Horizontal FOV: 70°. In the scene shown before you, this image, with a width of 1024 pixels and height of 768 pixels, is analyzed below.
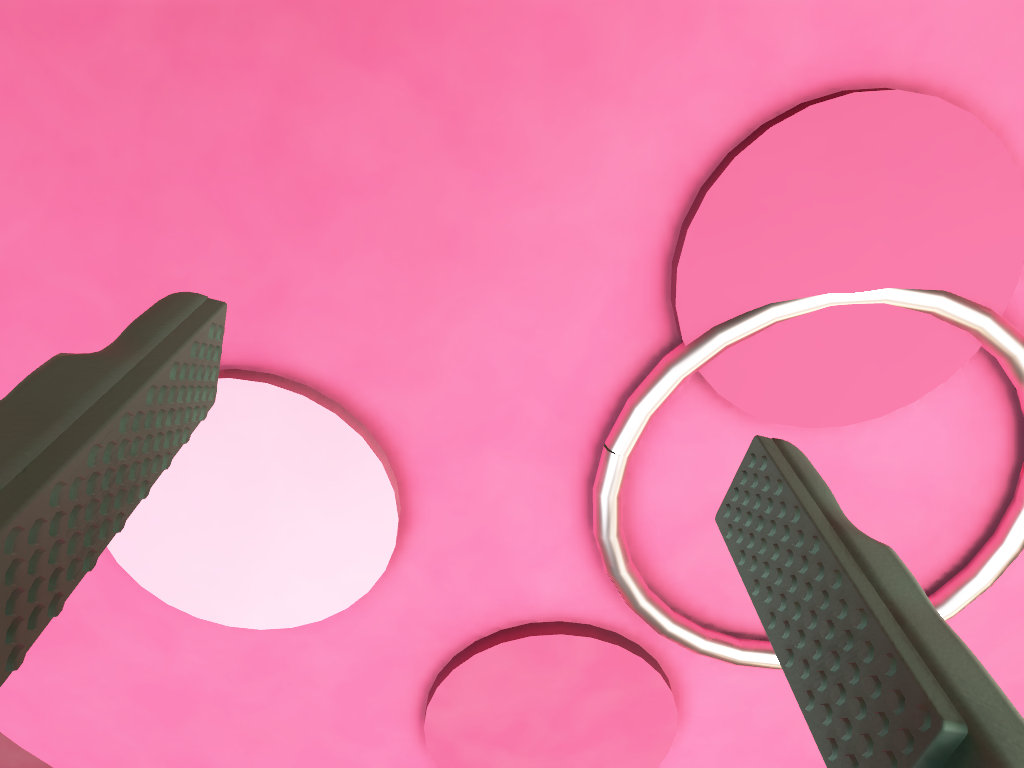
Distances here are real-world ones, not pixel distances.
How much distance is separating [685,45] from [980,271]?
19.3 cm

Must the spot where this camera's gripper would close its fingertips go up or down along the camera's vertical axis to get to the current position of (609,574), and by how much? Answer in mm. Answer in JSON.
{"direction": "down", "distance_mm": 112}

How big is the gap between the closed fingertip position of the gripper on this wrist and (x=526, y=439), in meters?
0.29

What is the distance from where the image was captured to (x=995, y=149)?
1.159 feet

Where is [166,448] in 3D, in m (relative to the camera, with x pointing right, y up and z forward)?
(-0.056, -0.010, 0.118)

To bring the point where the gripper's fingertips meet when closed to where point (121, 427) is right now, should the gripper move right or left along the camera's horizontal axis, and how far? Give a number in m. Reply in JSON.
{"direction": "left", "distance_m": 0.047}

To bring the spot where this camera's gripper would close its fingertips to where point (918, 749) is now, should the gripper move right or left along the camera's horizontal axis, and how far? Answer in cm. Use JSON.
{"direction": "right", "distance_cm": 5.4}

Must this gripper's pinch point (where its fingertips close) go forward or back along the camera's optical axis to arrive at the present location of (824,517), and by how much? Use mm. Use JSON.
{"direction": "back", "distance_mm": 22}

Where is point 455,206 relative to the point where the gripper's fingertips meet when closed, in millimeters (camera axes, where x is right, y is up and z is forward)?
(-24, 97, 226)

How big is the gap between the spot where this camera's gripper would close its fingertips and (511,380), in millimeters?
269

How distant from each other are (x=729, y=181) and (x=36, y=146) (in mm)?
336

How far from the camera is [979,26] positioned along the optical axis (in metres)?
0.34

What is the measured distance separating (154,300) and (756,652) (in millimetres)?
429

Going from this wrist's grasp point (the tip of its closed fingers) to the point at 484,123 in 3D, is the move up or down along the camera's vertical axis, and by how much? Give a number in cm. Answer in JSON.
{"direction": "up", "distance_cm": 13.3}

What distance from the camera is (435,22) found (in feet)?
1.10

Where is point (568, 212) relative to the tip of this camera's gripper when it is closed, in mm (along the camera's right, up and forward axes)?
(33, 94, 228)

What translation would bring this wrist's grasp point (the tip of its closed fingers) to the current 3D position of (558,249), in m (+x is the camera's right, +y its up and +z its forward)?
(0.029, 0.077, 0.236)

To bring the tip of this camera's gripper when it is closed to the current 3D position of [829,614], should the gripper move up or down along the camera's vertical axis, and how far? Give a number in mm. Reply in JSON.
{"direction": "down", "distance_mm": 28}

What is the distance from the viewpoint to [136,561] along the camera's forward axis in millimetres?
448

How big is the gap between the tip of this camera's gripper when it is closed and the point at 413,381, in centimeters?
27.2
